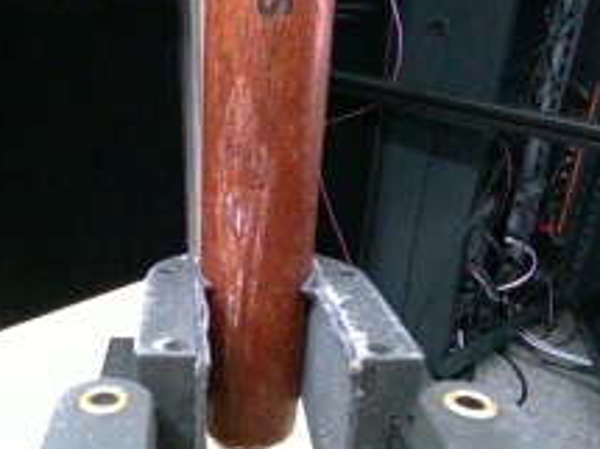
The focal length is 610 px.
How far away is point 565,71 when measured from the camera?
1810 mm

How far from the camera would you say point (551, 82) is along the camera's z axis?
1812mm

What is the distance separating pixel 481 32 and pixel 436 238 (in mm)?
460

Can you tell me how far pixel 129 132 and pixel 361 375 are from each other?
4.300 ft

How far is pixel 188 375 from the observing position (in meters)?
0.071

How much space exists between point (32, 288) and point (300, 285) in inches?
50.81

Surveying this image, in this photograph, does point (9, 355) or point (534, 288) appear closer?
point (9, 355)

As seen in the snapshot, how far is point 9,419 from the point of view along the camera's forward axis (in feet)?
1.594

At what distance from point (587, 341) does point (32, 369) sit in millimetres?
1587

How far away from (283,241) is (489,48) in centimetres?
131.9

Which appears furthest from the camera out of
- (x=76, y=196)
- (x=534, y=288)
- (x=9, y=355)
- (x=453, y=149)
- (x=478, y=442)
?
(x=534, y=288)

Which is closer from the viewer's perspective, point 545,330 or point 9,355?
point 9,355

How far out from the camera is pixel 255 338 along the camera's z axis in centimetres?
9.1

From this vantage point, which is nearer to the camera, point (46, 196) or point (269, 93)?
point (269, 93)

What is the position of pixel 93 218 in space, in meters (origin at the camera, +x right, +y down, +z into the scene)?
(-0.460, -0.014, 1.301)

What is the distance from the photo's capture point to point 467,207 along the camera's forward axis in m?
1.427

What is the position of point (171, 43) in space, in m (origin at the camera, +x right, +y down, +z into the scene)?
(-0.283, -0.397, 1.321)

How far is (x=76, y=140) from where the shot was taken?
3.999ft

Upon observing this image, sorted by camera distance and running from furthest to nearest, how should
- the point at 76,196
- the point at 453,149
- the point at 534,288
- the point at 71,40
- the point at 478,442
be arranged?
the point at 534,288
the point at 453,149
the point at 76,196
the point at 71,40
the point at 478,442

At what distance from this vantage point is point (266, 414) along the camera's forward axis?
0.307 ft

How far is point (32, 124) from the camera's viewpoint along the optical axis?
3.736ft

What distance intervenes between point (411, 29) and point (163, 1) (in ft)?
1.767

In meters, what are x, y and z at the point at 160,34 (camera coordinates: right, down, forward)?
(-0.301, -0.408, 1.294)
